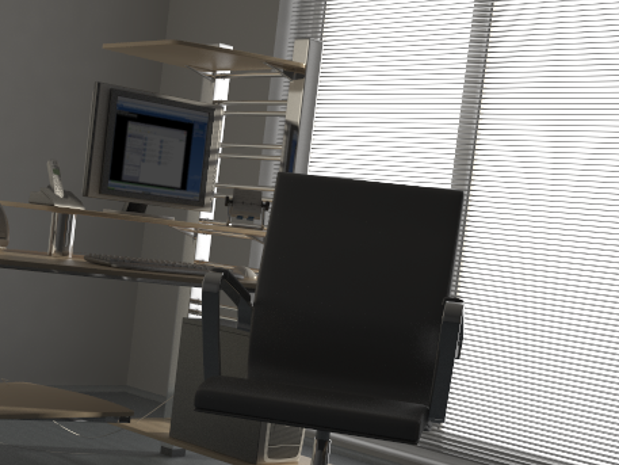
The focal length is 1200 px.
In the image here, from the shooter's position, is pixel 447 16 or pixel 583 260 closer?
pixel 583 260

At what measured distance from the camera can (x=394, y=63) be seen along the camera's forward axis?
5.28 metres

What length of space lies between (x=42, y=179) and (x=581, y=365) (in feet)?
8.73

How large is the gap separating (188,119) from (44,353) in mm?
2034

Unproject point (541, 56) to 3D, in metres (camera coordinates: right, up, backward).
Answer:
(0.87, 0.66, -4.65)

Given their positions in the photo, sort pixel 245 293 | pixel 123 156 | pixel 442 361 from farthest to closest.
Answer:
pixel 123 156 → pixel 245 293 → pixel 442 361

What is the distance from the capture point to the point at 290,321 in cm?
302

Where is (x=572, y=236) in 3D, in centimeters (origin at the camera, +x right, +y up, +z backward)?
(95, -2, -445)

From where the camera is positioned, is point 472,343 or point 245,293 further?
point 472,343

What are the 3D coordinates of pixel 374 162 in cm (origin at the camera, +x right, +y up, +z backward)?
(28, 31, -531)

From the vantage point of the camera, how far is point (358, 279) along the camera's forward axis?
3.03 metres

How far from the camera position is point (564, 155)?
4.66m

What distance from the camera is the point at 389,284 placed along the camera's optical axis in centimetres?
301

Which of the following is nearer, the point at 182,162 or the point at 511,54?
the point at 182,162

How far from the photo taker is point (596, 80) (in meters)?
4.46

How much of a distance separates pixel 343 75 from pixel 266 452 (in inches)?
85.9

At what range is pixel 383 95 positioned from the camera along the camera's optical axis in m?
5.31

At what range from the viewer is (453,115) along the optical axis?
16.5 ft

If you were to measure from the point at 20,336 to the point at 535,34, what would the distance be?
271cm

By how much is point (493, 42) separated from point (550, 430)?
1518 mm

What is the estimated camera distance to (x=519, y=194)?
478 centimetres

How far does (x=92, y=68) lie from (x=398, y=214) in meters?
3.08

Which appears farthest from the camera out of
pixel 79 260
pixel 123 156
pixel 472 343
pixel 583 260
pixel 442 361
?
pixel 472 343
